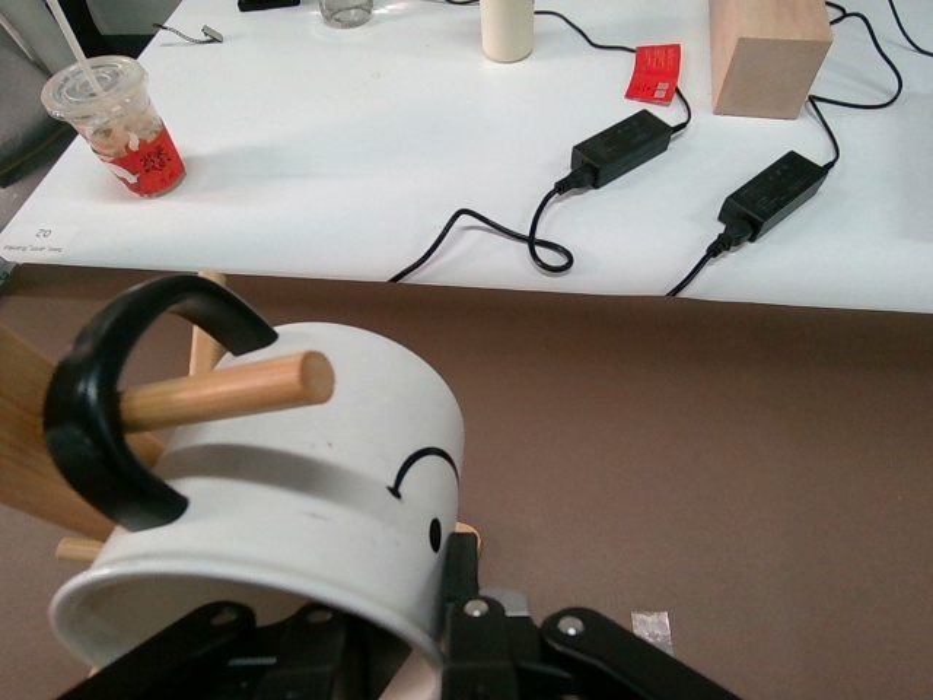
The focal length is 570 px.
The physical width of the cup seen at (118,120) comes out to 3.3 inches.
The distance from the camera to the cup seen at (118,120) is 23.0 inches.
